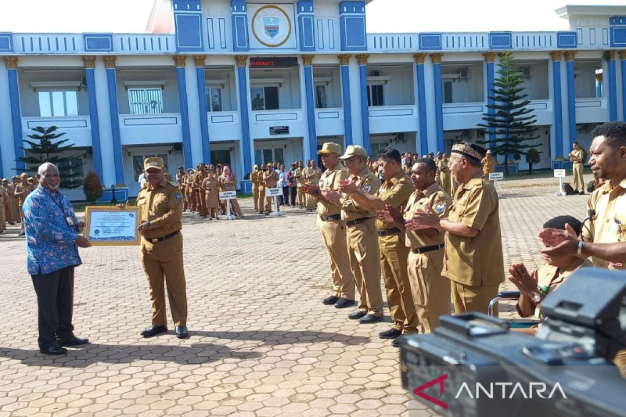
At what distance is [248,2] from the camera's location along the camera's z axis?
1150 inches

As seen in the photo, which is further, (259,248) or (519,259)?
(259,248)

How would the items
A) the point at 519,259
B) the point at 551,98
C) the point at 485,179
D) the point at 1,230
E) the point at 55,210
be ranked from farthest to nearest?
the point at 551,98
the point at 1,230
the point at 519,259
the point at 55,210
the point at 485,179

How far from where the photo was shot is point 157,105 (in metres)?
30.4

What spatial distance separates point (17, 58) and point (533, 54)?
90.1ft

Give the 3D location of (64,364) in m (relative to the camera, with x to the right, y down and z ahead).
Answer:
(-2.23, 1.41, 5.18)

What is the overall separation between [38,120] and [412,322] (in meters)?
26.8

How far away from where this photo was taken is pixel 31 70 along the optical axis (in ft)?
91.1

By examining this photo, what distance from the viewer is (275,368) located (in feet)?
15.5

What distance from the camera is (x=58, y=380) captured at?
475cm

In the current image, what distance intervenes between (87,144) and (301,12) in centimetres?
1263

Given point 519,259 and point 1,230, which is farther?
point 1,230

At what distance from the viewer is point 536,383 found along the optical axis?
1.21m

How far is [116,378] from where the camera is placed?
4738mm

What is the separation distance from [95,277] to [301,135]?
21704mm

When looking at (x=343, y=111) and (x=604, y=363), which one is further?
(x=343, y=111)

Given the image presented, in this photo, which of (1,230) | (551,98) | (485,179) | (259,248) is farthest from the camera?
(551,98)

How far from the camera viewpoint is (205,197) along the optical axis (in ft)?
63.7

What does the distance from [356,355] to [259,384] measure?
94 centimetres

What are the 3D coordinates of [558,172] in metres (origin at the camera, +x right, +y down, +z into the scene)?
(8.32, -1.23, 19.48)

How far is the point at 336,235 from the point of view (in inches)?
270

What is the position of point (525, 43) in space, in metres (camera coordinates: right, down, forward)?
(12.24, -9.53, 33.25)

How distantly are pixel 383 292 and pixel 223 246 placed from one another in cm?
611
